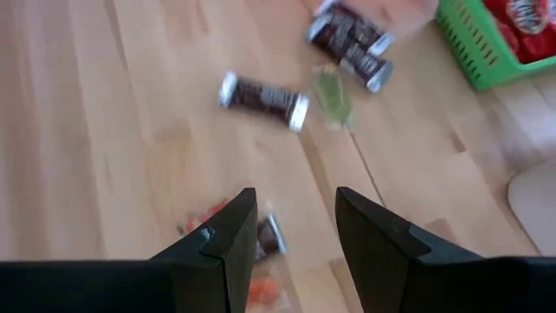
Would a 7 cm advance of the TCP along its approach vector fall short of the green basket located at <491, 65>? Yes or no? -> Yes
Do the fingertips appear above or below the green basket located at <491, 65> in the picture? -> Below
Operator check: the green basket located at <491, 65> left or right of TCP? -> right
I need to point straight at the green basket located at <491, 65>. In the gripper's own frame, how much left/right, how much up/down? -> 15.9 cm right / 4.4 cm up
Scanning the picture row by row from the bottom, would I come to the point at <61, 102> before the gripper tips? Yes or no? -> No
